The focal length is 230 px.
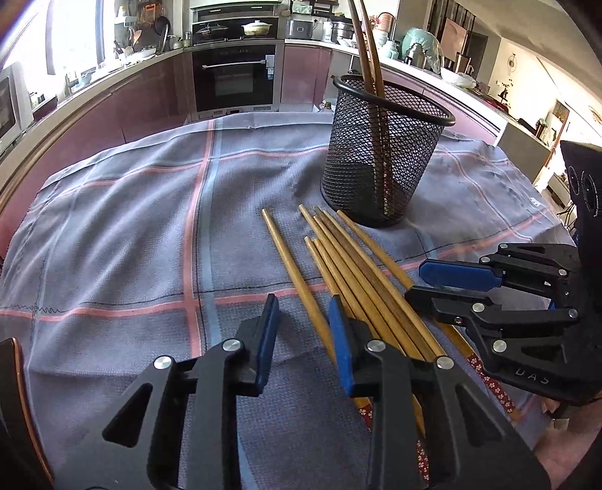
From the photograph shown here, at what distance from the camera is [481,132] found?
530 millimetres

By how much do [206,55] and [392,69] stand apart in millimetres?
1608

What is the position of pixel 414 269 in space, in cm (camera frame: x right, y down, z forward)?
(8.0, 1.9, 15.2)

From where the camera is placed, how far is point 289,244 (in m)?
0.155

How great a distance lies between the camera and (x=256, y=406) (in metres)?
0.091

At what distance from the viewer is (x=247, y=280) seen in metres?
0.133

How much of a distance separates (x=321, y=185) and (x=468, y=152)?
0.302m

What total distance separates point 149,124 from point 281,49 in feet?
4.576

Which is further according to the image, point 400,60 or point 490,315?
point 400,60

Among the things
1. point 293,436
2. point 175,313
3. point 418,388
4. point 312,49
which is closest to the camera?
point 418,388

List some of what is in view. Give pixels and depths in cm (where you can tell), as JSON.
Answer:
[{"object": "oven", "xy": [235, 77], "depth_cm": 167.2}, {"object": "black mesh holder", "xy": [384, 151]}]

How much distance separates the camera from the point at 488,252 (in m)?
0.170

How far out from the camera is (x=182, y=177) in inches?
7.22

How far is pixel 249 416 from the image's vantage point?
87mm

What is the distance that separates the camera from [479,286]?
116 millimetres

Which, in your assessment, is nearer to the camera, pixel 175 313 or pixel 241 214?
pixel 175 313

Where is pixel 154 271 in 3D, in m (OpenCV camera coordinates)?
(-0.095, 0.018, 0.126)

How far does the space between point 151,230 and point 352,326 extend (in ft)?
0.488
